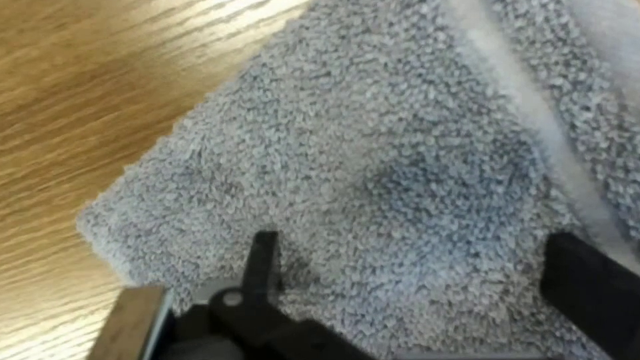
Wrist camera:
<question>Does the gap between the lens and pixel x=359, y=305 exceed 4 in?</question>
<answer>Yes.</answer>
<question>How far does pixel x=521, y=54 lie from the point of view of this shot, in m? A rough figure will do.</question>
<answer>0.14 m.</answer>
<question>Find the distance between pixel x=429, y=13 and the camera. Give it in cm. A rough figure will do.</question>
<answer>14 cm.</answer>
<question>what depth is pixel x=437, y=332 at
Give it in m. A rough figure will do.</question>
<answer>0.16 m.</answer>
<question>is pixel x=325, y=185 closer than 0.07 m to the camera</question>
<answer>No.</answer>
